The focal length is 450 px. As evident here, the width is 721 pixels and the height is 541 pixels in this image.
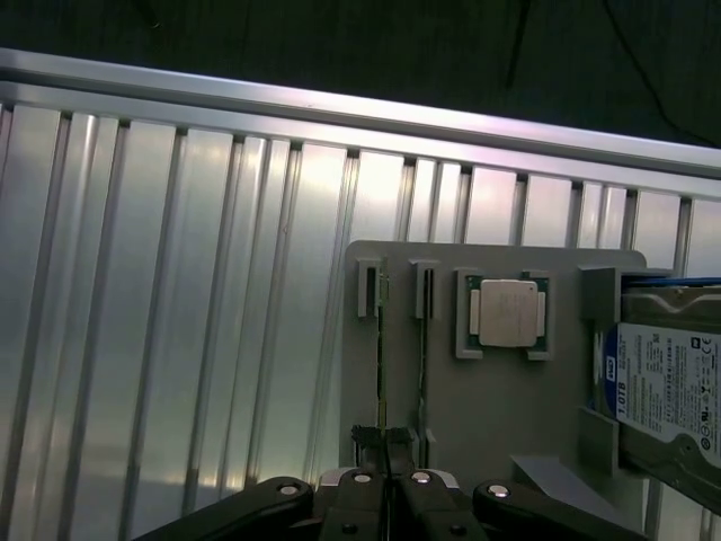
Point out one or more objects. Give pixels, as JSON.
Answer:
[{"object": "ram", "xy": [382, 338]}]

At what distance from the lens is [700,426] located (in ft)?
0.675

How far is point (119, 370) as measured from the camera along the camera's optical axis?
29.6cm

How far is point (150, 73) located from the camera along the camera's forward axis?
0.302 meters

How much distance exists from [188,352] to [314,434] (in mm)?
102

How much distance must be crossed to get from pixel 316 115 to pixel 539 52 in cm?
110.8

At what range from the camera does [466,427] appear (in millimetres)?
296

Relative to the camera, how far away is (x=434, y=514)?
8.9 centimetres

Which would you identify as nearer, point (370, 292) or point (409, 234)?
point (370, 292)

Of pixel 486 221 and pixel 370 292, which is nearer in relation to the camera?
pixel 370 292

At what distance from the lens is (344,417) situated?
295 millimetres

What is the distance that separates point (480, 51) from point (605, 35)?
0.351 m

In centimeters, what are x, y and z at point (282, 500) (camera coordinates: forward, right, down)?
(9.5, -1.7, 4.9)

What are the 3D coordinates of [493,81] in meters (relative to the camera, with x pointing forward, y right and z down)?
(1.157, 0.353, -0.509)

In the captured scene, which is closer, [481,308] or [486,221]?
[481,308]

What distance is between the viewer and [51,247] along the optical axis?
0.979ft

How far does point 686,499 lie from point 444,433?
181 millimetres

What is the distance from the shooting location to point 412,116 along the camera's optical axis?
309 millimetres
